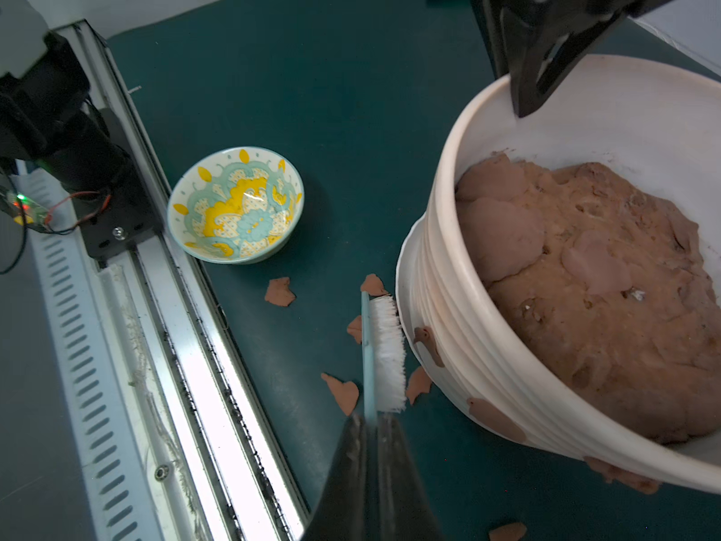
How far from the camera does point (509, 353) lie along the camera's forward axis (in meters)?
0.12

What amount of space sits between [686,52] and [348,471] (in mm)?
710

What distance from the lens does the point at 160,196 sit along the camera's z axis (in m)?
0.36

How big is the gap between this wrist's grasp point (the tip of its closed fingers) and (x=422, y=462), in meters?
0.19

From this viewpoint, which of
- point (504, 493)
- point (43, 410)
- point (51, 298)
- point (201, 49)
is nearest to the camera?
point (504, 493)

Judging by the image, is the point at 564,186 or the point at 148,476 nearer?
the point at 564,186

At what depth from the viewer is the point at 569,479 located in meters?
0.25

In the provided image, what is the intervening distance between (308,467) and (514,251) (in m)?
0.22

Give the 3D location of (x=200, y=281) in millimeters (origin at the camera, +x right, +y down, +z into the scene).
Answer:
(-168, 10, 320)

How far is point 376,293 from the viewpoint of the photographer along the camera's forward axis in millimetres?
311

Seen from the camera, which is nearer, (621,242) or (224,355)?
(621,242)

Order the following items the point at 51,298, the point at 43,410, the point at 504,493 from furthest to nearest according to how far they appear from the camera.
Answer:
the point at 51,298 → the point at 43,410 → the point at 504,493

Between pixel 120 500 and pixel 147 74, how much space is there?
50.3 centimetres

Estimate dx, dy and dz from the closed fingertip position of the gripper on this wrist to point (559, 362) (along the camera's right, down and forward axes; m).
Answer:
(0.107, -0.003, 0.070)

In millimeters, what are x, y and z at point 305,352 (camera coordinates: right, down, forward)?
(-52, 72, 290)

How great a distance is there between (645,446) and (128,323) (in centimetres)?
37.7

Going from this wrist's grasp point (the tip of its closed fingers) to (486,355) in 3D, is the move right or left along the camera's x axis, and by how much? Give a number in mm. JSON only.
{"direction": "right", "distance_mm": 53}

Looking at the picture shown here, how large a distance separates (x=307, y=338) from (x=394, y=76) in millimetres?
372

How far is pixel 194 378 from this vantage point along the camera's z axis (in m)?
0.28

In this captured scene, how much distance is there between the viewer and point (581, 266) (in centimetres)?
18.5

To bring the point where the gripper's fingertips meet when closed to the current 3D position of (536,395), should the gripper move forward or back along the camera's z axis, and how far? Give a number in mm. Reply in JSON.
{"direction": "forward", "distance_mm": 18}

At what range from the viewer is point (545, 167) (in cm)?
22.8

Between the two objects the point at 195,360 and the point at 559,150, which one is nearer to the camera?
the point at 559,150

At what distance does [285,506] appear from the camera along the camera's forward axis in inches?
9.46

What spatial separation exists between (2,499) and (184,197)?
0.27m

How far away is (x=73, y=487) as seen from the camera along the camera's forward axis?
9.69 inches

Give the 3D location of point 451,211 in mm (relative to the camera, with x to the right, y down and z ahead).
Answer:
(42, -25, 138)
